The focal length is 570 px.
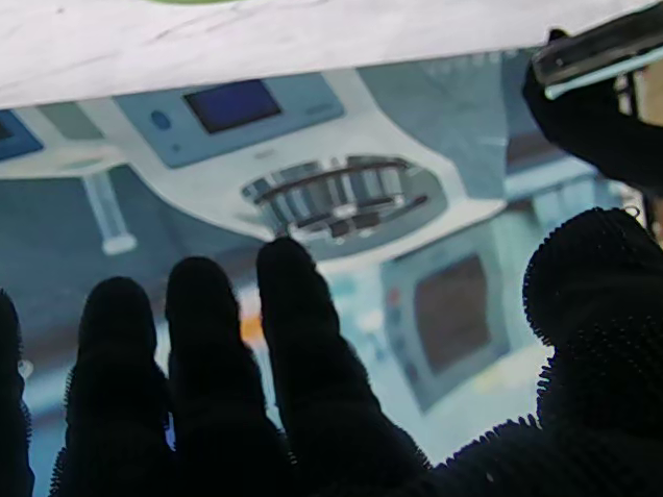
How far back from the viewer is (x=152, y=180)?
0.673 m

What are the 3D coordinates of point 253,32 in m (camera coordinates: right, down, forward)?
(-0.049, -0.136, 0.354)

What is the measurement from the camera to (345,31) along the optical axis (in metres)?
0.401

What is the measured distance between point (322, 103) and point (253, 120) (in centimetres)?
12.6

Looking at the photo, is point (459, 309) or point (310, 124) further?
point (459, 309)

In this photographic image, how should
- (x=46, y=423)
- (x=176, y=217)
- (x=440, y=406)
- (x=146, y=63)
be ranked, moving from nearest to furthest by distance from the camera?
(x=146, y=63)
(x=46, y=423)
(x=176, y=217)
(x=440, y=406)

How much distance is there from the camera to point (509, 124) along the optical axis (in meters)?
1.083

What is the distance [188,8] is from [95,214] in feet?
1.322

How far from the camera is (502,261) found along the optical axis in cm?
103.8

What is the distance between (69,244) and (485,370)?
0.688m

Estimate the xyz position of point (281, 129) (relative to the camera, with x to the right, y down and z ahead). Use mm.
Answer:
(-72, -168, 799)

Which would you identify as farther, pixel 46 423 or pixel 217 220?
pixel 217 220

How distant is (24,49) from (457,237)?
792mm

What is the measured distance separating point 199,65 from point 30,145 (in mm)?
303

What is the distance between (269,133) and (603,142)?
0.510 metres

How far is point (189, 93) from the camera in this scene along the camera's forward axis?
0.719 meters

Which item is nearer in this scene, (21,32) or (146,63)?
(21,32)

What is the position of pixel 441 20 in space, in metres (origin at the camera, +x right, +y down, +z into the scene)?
(0.080, -0.170, 0.435)

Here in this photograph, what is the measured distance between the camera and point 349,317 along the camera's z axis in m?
0.826

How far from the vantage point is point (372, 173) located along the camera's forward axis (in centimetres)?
88.9

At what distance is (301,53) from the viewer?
45.1 centimetres

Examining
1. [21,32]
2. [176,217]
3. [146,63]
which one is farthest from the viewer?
[176,217]

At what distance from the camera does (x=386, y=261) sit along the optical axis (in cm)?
88.5
